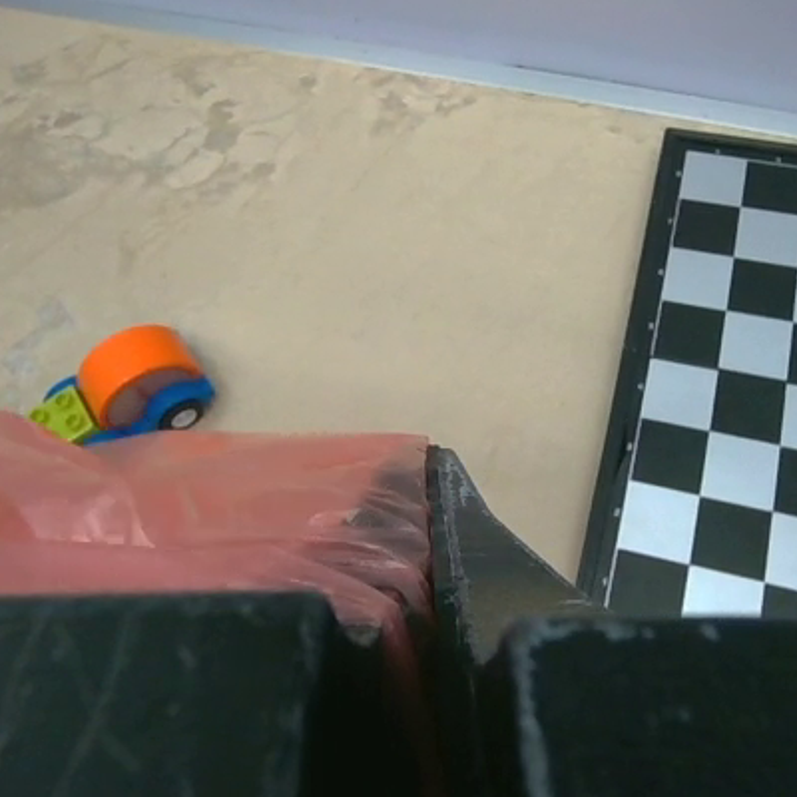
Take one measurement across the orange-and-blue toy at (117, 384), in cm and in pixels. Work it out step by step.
Actual size ≈ 9.1 cm
Endpoints: (45, 396), (202, 370)
Apparent size = sqrt((202 - 45)^2 + (396 - 370)^2) = 159 px
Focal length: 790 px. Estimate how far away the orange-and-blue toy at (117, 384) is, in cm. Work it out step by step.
Distance = focal length * actual size / apparent size = 790 * 9.1 / 159 = 45.2 cm
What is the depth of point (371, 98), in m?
0.56
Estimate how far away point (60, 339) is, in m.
0.51
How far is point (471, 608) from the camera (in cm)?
7.5
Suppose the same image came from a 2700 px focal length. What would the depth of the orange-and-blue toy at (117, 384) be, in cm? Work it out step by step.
Distance = focal length * actual size / apparent size = 2700 * 9.1 / 159 = 154.5 cm
